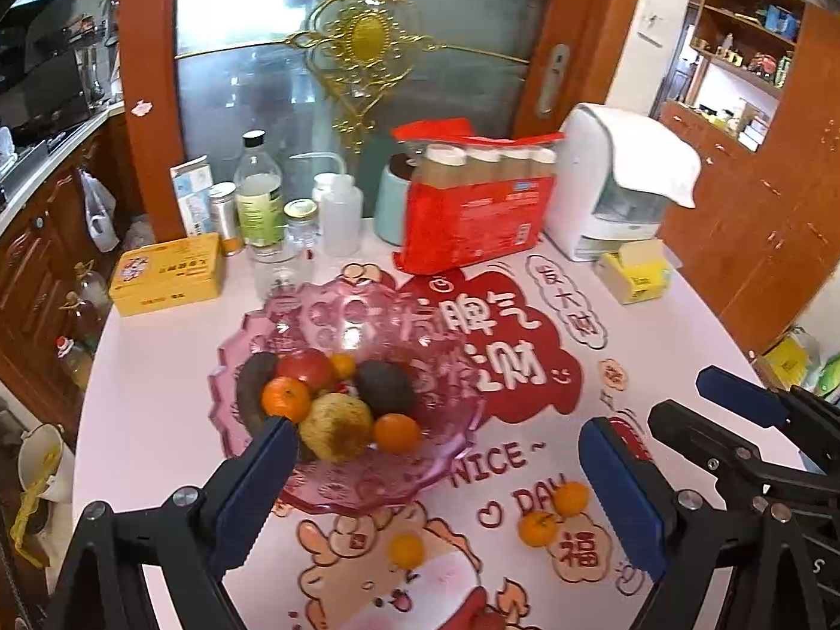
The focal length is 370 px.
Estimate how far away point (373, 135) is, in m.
0.57
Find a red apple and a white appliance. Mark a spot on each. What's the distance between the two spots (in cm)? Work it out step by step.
Red apple: pixel (311, 367), depth ≈ 35.4 cm
White appliance: pixel (623, 167), depth ≈ 48.5 cm
Gap across the image ≈ 50.7 cm
Depth gap = 48.5 − 35.4 = 13.1 cm
Distance = √(gap across the image² + depth gap²) = √(50.7² + 13.1²) = 52.4 cm
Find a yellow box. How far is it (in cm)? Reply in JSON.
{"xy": [182, 272], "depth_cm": 42.6}
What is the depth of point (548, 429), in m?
0.42
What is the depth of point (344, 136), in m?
0.56
